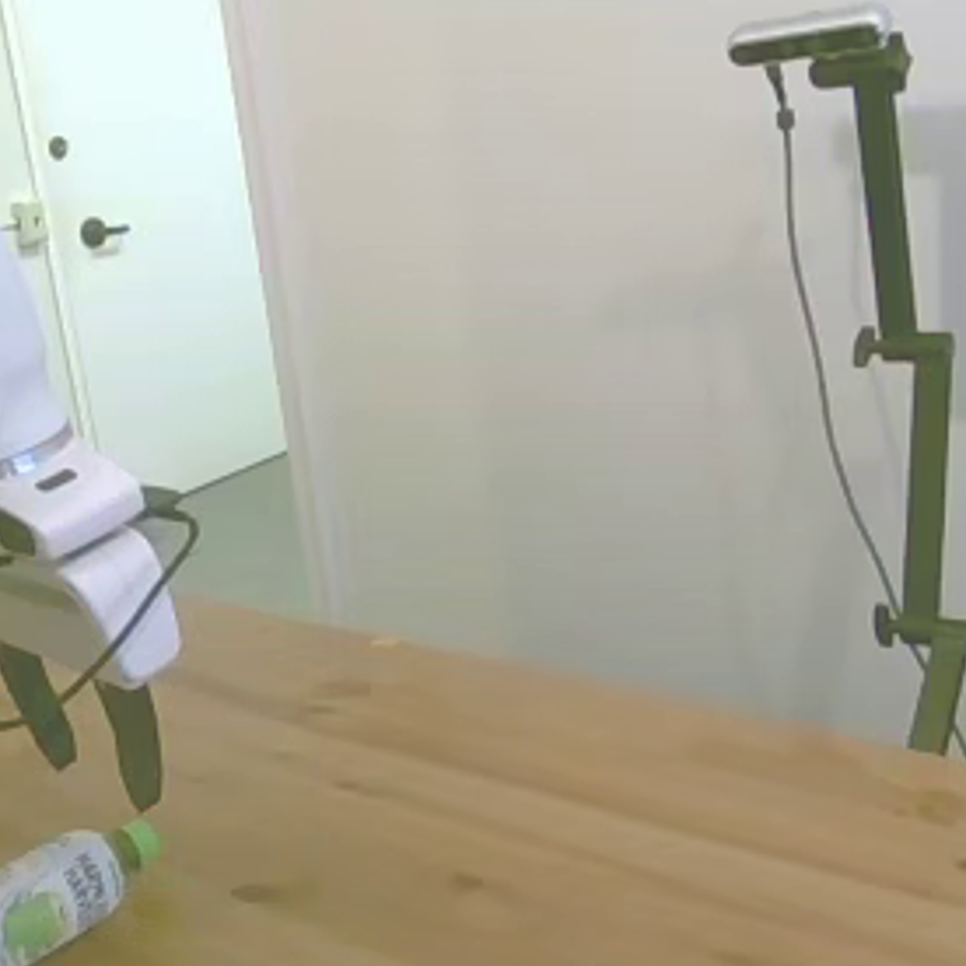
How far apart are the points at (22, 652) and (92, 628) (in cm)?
12.7
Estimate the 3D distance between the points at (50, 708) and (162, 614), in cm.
16.5
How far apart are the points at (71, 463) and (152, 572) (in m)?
0.07
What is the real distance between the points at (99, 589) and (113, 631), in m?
0.02
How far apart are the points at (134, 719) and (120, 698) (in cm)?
1.9
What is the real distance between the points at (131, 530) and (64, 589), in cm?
4.7
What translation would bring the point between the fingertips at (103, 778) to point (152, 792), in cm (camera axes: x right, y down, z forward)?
3.4, -0.1, -3.5
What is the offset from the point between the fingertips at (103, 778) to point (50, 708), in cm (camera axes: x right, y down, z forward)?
-3.4, -3.8, 1.6
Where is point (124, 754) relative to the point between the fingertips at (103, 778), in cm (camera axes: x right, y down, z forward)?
2.2, -2.7, -5.7
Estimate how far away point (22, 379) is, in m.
0.70
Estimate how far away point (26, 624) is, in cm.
75.2
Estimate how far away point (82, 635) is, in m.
0.71
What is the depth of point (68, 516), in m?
0.68
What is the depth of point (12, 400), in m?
0.69
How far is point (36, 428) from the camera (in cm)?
70.4
